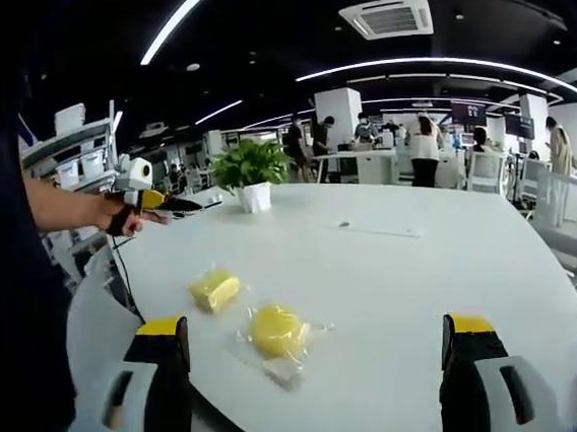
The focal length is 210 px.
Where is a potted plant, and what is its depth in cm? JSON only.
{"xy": [247, 170], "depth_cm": 79.4}
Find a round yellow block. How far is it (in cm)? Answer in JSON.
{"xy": [276, 330], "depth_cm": 27.5}
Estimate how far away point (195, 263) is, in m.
0.556
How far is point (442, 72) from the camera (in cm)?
316.0
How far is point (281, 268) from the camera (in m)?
0.492
